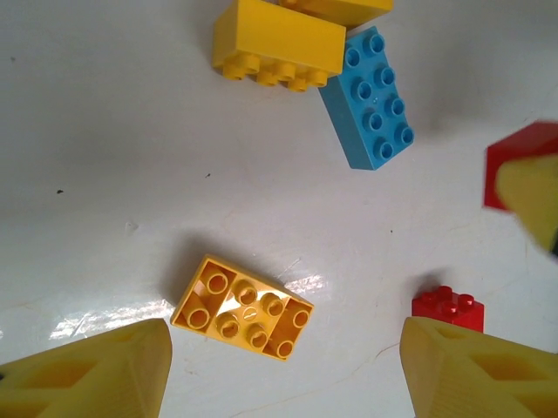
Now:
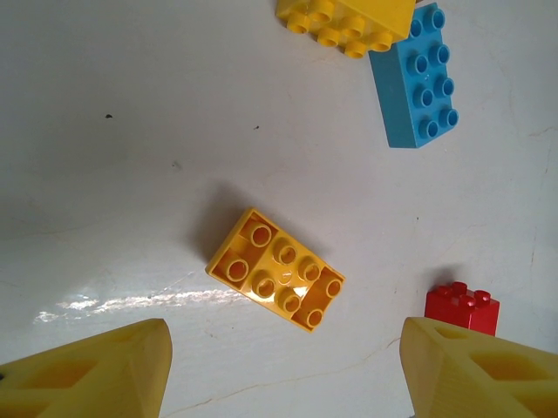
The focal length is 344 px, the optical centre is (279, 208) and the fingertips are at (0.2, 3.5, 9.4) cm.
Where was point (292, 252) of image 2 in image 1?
[253, 292]
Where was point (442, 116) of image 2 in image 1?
[397, 134]
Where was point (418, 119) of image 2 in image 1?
[371, 142]
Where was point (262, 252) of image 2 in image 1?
[222, 297]
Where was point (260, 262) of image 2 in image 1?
[221, 307]
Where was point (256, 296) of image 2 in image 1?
[222, 338]
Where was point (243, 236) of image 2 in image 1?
[203, 284]
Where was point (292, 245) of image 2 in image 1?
[252, 285]
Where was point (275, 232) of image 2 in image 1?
[234, 276]
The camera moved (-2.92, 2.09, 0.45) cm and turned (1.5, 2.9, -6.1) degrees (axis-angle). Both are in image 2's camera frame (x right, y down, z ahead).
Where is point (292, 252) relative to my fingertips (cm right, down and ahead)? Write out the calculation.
Same point in image 1: (253, 292)
Lens distortion: small
With the camera's turn undone = (253, 292) rotated by (-1.5, -2.9, 6.1) degrees = (226, 298)
Disparity in x = 226 - 292 = -66 px
Pixels from centre = 226 - 279 = -53 px
Depth = (focal length * move right - pixels from centre * move ahead) / disparity = (344 * (-2.92) - (-53) * 0.45) / (-66) = (-1004.48 - (-23.85)) / (-66) = -980.63 / (-66) = 14.9 cm
Right of the camera = (x - centre x) * depth / focal length = (292 - 279) * 14.9 / 344 = 0.6 cm
Down from the camera = (y - centre y) * depth / focal length = (252 - 208) * 14.9 / 344 = 1.9 cm
Offset = (right, down, depth) - fingertips = (0.6, 1.9, 14.9) - (0.2, 3.5, 9.4) = (0.4, -1.6, 5.5) cm
Between the fingers? no
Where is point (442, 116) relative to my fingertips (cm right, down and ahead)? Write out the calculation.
Same point in image 1: (397, 134)
Lens distortion: small
With the camera's turn undone = (397, 134) rotated by (-1.5, -2.9, 6.1) degrees = (384, 156)
Disparity in x = 384 - 442 = -58 px
Pixels from centre = 384 - 279 = 105 px
Depth = (focal length * move right - pixels from centre * move ahead) / disparity = (344 * (-2.92) - 105 * 0.45) / (-58) = (-1004.48 - 47.25) / (-58) = -1051.73 / (-58) = 18.1 cm
Right of the camera = (x - centre x) * depth / focal length = (442 - 279) * 18.1 / 344 = 8.6 cm
Down from the camera = (y - centre y) * depth / focal length = (116 - 208) * 18.1 / 344 = -4.8 cm
Offset = (right, down, depth) - fingertips = (8.6, -4.8, 18.1) - (0.2, 3.5, 9.4) = (8.4, -8.3, 8.7) cm
Between the fingers? no
